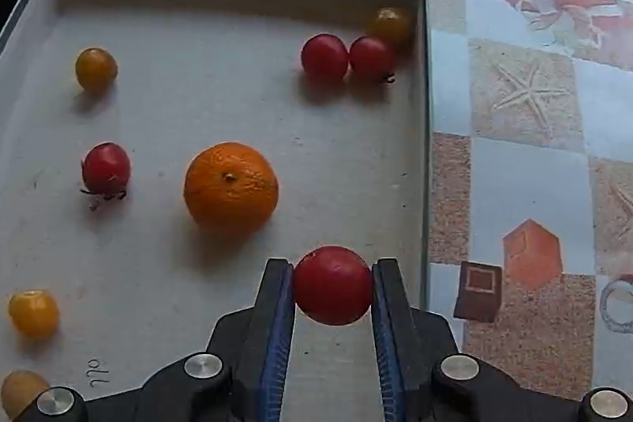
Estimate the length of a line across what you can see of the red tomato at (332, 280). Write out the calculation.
Physical size ≈ 2.0 cm
Edges: (332, 246), (332, 325)
Apparent size = 325 − 246 = 79 px
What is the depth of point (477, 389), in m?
0.072
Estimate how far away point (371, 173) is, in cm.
21.6
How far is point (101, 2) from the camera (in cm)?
25.0
